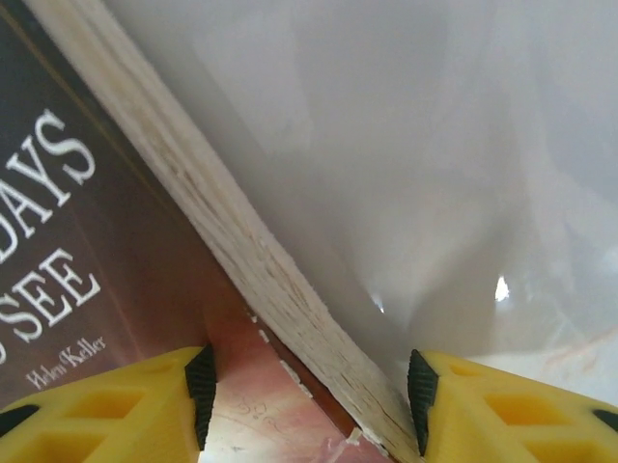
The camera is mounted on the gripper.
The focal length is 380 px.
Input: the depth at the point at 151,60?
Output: 0.076 metres
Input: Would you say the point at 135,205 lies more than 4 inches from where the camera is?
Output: no
